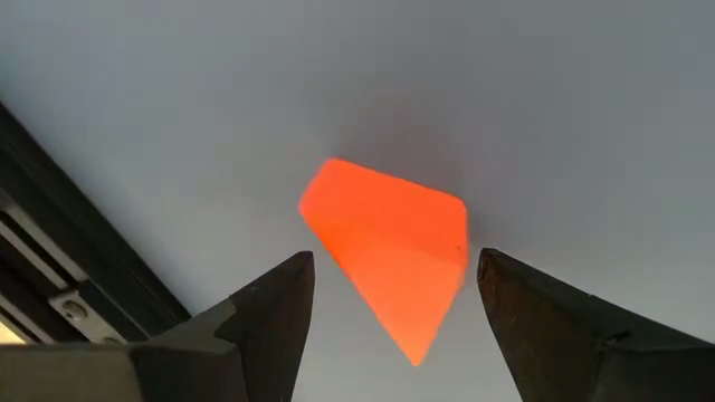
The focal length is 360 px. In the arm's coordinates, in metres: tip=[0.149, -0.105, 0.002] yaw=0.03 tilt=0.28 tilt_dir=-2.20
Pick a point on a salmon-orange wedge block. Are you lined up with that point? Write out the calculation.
Salmon-orange wedge block: at (391, 251)
Spot straight below the gripper: (393, 267)
Gap right in the image ≈ 0.000 m
Gap up in the image ≈ 0.017 m
Image right, in the arm's axes = (cos(yaw), sin(yaw)) = (cos(0.03), sin(0.03)) = (1.000, 0.030)
Image up, in the arm's axes = (-sin(yaw), cos(yaw)) = (-0.030, 1.000)
Move = gap right · image right + gap up · image up = 0.000 · (1.000, 0.030) + 0.017 · (-0.030, 1.000) = (-0.001, 0.017) m
Target = tip + move = (0.149, -0.105) + (-0.001, 0.017) = (0.148, -0.088) m
Distance to move = √((-0.001)² + 0.017²) = 0.017 m
Lined up (within 0.02 m)? 0.017 < 0.02, so yes
